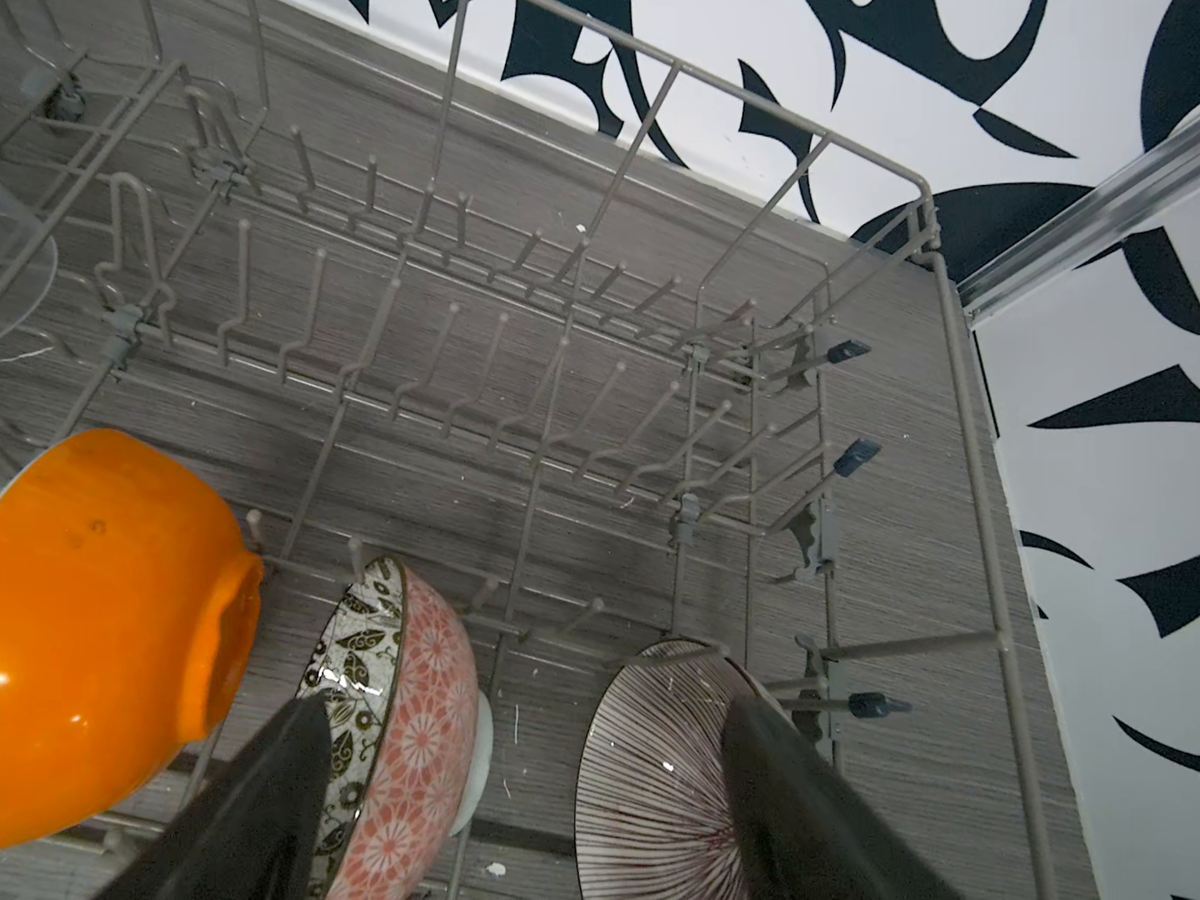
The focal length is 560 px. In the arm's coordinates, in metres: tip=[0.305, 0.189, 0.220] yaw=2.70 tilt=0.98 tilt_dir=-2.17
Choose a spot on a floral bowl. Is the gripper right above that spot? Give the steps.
Floral bowl: pixel (407, 706)
Going straight down, the gripper lands at: (469, 728)
Offset right in the image ≈ -0.021 m
Offset up in the image ≈ 0.004 m
Image right, in the arm's axes = (cos(yaw), sin(yaw)) = (cos(2.70), sin(2.70)) = (-0.904, 0.427)
Image up, in the arm's axes = (-sin(yaw), cos(yaw)) = (-0.427, -0.904)
Move = offset right × image right + offset up × image up = -0.021 × (-0.904, 0.427) + 0.004 × (-0.427, -0.904) = (0.017, -0.013) m
Goal = tip + move = (0.305, 0.189) + (0.017, -0.013) = (0.322, 0.176) m
Length of the move = √(0.017² + (-0.013)²) = 0.021 m
Lined up (within 0.02 m)? 0.021 ≥ 0.02, so no
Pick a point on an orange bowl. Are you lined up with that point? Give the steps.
Orange bowl: pixel (62, 643)
Going straight down, the gripper lands at: (469, 728)
Offset right in the image ≈ -0.107 m
Offset up in the image ≈ 0.016 m
Image right, in the arm's axes = (cos(yaw), sin(yaw)) = (cos(2.70), sin(2.70)) = (-0.904, 0.427)
Image up, in the arm's axes = (-sin(yaw), cos(yaw)) = (-0.427, -0.904)
Move = offset right × image right + offset up × image up = -0.107 × (-0.904, 0.427) + 0.016 × (-0.427, -0.904) = (0.090, -0.060) m
Goal = tip + move = (0.305, 0.189) + (0.090, -0.060) = (0.395, 0.129) m
Length of the move = √(0.090² + (-0.060)²) = 0.108 m
Lined up (within 0.02 m)? 0.108 ≥ 0.02, so no
